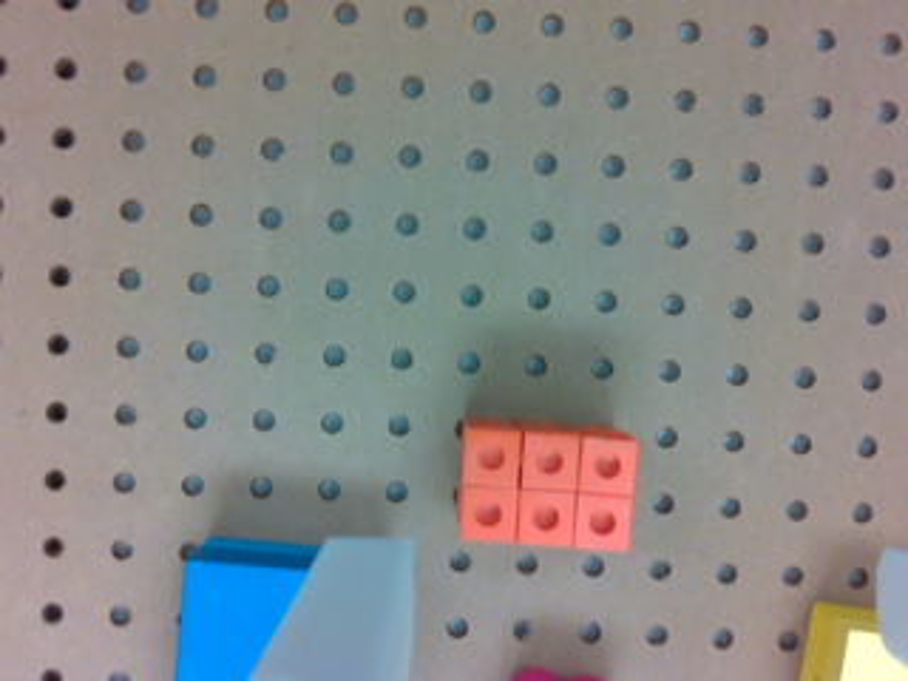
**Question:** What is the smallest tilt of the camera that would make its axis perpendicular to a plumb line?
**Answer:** 88 deg

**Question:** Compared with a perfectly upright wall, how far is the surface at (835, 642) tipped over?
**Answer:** 1 deg

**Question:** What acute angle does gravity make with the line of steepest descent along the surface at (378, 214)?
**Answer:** 90 deg

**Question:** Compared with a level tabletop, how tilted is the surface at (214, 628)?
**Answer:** 2 deg

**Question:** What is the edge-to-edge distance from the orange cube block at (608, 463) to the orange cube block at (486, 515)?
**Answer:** 2.1 cm

